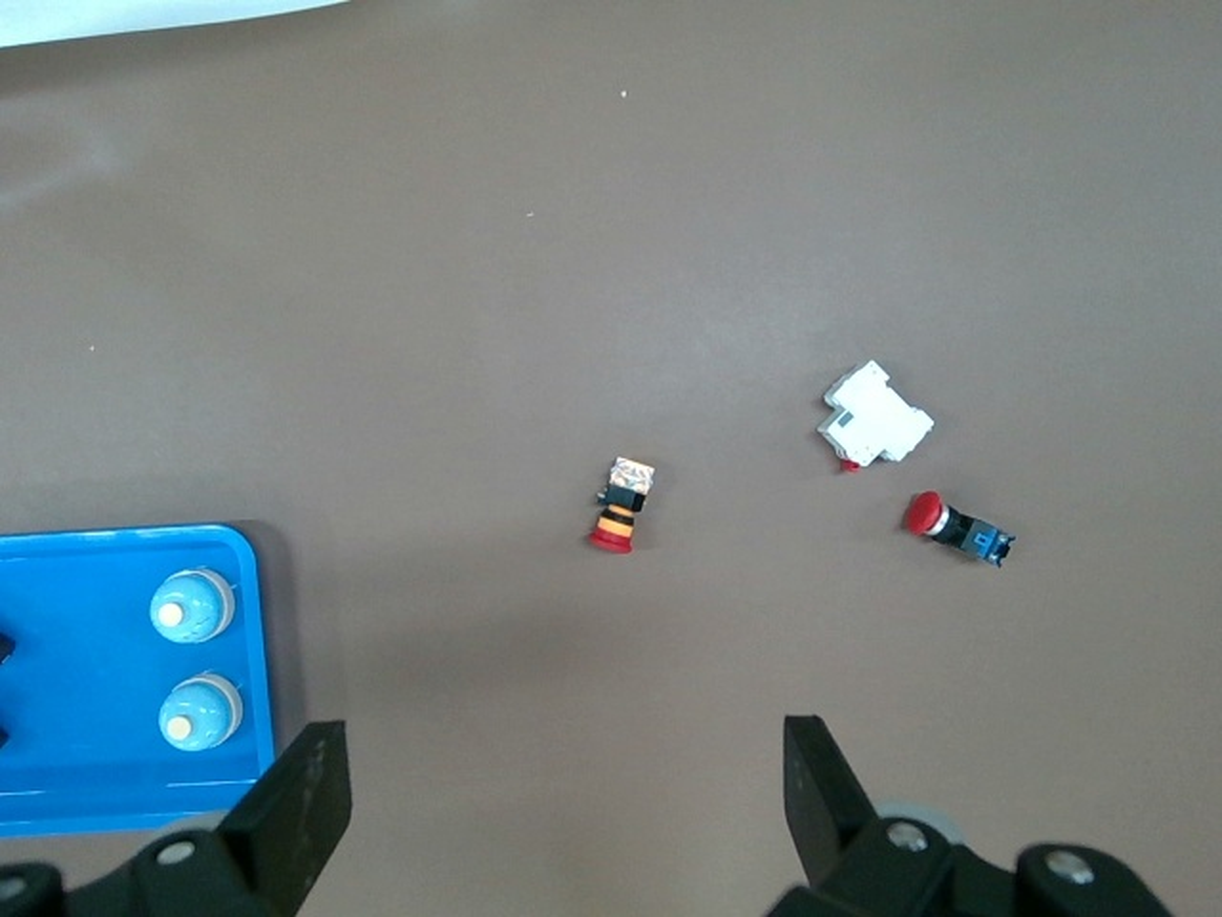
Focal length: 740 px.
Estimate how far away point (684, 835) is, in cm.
65.2
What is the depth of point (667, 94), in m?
0.617
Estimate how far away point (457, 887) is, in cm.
66.2
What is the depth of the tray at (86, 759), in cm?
66.6
